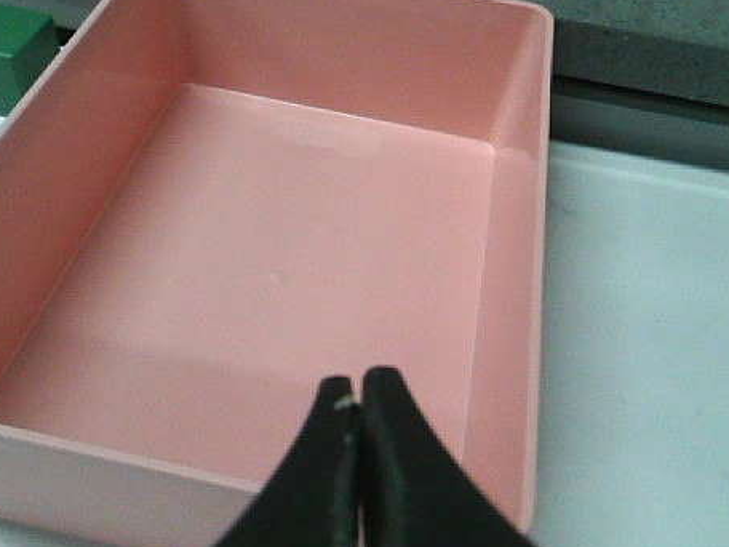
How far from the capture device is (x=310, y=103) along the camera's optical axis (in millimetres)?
522

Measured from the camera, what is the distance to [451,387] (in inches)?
15.71

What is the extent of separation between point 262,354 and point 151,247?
0.093 m

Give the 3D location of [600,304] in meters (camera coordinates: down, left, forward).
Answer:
(0.017, -0.132, 0.447)

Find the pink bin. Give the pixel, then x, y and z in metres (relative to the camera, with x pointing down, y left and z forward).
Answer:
[40, 183], at (-0.043, 0.154, 0.373)

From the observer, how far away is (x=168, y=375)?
1.255 ft

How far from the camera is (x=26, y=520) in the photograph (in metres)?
0.325

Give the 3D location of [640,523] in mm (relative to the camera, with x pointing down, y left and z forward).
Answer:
(112, -124, 368)

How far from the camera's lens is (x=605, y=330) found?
1.428 feet

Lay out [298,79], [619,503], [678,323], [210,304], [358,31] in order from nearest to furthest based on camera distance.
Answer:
1. [619,503]
2. [210,304]
3. [678,323]
4. [358,31]
5. [298,79]

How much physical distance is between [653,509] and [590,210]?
192mm

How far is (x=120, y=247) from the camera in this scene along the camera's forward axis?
429mm

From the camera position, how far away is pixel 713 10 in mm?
482

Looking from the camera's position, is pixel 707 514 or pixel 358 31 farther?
pixel 358 31

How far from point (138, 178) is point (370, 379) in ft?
1.254

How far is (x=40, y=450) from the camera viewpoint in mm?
258

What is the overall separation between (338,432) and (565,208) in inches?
16.70

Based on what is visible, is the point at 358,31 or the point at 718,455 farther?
the point at 358,31
